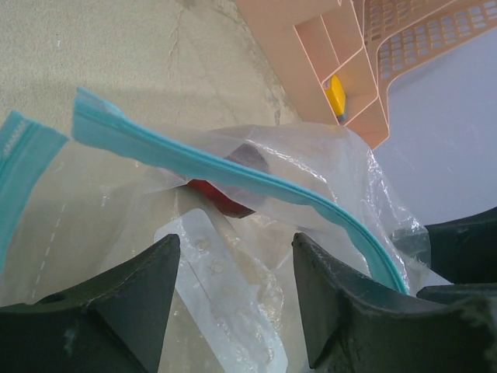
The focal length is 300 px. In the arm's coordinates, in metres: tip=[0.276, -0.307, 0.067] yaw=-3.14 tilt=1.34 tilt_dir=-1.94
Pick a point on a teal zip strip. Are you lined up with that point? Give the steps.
Teal zip strip: at (29, 144)
Going straight down, the gripper lands at: (159, 246)
Gap right in the image ≈ -0.076 m
Gap up in the image ≈ 0.034 m
Image right, in the arm's axes = (cos(yaw), sin(yaw)) = (cos(-3.14), sin(-3.14)) = (-1.000, -0.002)
Image up, in the arm's axes = (-sin(yaw), cos(yaw)) = (0.002, -1.000)
Move = gap right * image right + gap up * image up = -0.076 * (-1.000, -0.002) + 0.034 * (0.002, -1.000) = (0.076, -0.034) m
Target = tip + move = (0.276, -0.307) + (0.076, -0.034) = (0.352, -0.341) m
Distance to move = sqrt(0.076^2 + (-0.034)^2) = 0.083 m
Lined up (within 0.02 m)? 0.083 >= 0.02, so no
